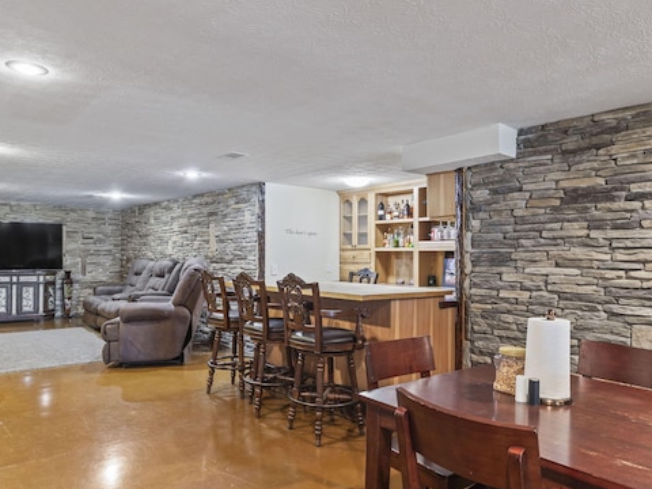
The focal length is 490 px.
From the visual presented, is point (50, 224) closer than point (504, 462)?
No

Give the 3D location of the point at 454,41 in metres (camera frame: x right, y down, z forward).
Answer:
(0.56, -0.88, 2.16)

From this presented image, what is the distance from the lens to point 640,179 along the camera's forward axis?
3004 millimetres

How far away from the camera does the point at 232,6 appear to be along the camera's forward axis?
186 cm

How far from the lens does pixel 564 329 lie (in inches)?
66.8

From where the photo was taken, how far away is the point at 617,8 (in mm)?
1868

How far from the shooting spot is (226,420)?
3726 millimetres

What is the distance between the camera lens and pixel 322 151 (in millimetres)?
4397

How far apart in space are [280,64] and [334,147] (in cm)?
183

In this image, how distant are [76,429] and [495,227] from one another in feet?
11.1

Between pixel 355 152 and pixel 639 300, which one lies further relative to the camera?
pixel 355 152

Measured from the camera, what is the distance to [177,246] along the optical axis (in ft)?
25.5

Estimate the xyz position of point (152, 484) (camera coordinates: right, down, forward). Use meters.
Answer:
(-0.94, 1.30, 2.67)

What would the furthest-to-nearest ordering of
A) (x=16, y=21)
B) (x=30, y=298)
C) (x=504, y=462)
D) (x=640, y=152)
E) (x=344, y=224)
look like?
(x=30, y=298)
(x=344, y=224)
(x=640, y=152)
(x=16, y=21)
(x=504, y=462)

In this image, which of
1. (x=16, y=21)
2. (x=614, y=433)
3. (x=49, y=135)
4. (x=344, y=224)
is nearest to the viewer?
(x=614, y=433)

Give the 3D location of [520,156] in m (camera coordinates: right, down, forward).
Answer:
(1.42, -0.64, 3.60)

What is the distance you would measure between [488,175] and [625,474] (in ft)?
9.56

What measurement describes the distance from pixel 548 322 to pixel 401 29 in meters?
1.29

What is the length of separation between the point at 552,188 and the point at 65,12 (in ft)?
9.90

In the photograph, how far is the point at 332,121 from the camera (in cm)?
343

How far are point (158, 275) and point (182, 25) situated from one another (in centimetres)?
611

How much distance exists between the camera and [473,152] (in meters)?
3.67

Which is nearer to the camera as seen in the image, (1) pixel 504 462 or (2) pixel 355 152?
(1) pixel 504 462
